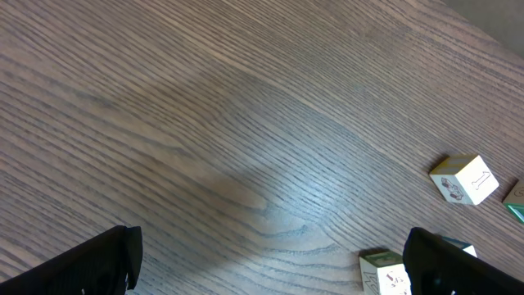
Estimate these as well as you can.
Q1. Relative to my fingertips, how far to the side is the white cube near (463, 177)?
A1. Right by 6.3 inches.

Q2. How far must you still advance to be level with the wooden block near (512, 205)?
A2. 4.8 inches.

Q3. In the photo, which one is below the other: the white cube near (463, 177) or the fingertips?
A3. The fingertips.

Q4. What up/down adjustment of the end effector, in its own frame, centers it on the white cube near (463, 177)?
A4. Down by 1.7 inches.

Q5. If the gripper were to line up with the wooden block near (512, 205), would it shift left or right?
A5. Right.

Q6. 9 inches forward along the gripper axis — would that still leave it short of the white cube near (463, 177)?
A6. No.

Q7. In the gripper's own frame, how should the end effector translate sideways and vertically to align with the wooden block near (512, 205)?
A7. Right by 9.0 inches, then down by 3.2 inches.

